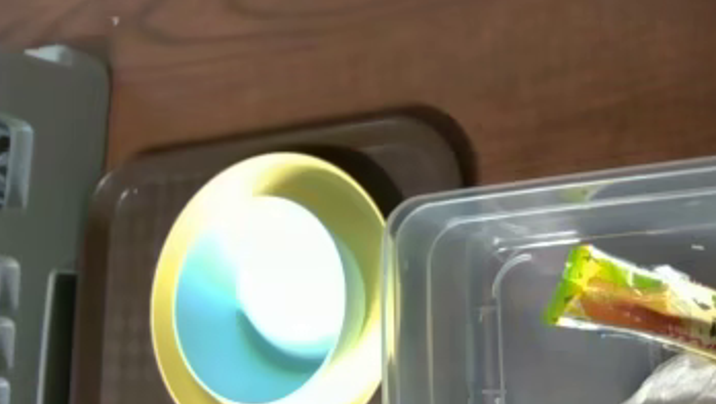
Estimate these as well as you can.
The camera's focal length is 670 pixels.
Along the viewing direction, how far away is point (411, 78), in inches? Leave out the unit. 16.6
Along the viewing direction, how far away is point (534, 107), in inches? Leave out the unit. 14.8
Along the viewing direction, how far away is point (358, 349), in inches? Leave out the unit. 15.1
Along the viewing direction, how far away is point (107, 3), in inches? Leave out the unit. 22.7
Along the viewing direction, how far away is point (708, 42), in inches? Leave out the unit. 13.2
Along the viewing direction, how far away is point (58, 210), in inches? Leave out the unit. 20.0
